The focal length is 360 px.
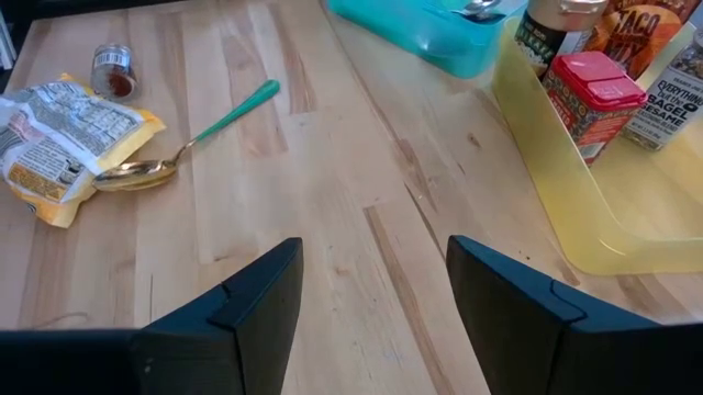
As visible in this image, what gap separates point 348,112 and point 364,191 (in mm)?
101

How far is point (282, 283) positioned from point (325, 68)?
0.371 meters

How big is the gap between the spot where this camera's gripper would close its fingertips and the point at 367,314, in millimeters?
152

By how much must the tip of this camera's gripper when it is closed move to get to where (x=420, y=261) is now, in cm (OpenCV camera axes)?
(4.1, 3.1, 16.2)

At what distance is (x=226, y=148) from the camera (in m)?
0.337

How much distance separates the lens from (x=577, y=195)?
0.259 m

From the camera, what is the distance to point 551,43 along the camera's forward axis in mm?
312

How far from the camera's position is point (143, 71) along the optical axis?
1.329ft

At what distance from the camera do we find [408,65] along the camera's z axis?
419 millimetres

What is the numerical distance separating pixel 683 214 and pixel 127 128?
0.476m

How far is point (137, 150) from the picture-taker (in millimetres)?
332

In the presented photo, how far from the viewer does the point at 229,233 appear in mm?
284

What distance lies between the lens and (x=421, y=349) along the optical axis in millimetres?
234

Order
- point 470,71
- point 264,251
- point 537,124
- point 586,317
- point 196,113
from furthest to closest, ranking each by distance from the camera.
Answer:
point 470,71 > point 196,113 > point 537,124 > point 264,251 > point 586,317

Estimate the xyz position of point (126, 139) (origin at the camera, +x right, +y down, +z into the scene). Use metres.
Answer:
(-0.192, -0.048, 0.305)

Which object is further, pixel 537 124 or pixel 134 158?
pixel 134 158

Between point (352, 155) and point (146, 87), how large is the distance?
24.4 cm

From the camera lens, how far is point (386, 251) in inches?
10.86

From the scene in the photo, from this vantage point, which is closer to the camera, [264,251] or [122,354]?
[122,354]

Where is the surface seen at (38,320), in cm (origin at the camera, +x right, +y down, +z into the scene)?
(-21.2, 8.5, 24.1)

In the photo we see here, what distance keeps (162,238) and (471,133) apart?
292 millimetres

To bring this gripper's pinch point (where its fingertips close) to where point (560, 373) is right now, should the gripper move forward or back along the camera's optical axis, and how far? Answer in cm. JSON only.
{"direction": "back", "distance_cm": 4.5}

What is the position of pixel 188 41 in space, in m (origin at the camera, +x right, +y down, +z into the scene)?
(-0.202, -0.192, 0.443)

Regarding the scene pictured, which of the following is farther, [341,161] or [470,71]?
[470,71]

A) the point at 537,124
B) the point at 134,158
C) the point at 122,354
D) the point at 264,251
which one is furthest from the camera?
the point at 134,158

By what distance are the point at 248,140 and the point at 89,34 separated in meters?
0.299

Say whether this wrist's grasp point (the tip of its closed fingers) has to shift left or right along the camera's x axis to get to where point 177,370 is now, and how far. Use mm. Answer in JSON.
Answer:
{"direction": "left", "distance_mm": 31}
